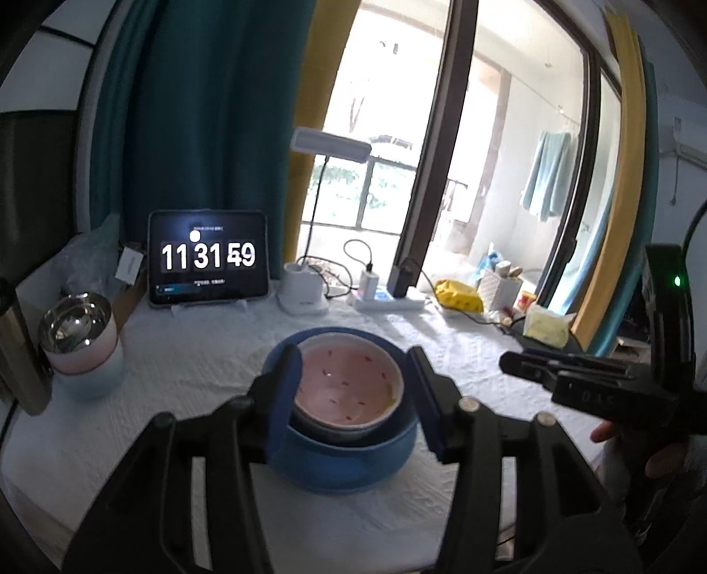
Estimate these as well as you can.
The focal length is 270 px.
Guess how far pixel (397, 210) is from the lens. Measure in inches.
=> 86.8
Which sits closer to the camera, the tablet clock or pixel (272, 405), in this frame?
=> pixel (272, 405)
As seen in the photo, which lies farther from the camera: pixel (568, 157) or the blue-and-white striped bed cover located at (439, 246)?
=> not in this picture
